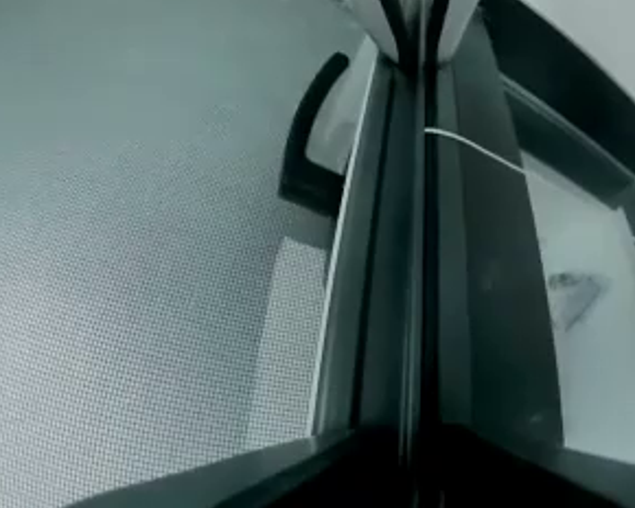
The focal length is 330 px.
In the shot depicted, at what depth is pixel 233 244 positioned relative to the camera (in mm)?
211

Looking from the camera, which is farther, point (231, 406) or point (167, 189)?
point (167, 189)

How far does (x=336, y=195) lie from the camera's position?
0.196 m

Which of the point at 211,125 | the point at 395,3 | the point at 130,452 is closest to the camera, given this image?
the point at 130,452

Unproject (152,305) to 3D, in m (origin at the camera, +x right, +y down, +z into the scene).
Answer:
(-0.092, 0.027, 0.182)

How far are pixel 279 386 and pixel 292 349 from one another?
0.074 feet

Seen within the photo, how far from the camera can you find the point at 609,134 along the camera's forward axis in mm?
501

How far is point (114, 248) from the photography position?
7.49 inches

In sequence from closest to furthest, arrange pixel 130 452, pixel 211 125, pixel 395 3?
pixel 130 452, pixel 395 3, pixel 211 125

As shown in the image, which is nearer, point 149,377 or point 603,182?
point 149,377

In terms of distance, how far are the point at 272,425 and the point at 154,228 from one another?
0.436 ft

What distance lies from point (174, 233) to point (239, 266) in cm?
4.5

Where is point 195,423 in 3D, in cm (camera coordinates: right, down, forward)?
(-6.6, 8.5, 16.1)

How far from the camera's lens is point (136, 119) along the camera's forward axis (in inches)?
9.17

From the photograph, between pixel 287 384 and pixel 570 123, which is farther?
pixel 570 123

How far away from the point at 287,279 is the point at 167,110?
6.28 inches

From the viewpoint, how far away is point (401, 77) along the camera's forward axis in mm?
180

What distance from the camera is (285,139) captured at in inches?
10.29

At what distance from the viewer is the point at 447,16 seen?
0.169 m

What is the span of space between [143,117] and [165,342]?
0.164 m

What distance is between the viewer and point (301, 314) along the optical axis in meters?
0.201

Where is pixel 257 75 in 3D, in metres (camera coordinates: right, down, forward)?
(-0.059, -0.157, 0.285)

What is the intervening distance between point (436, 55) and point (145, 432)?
10.52 inches
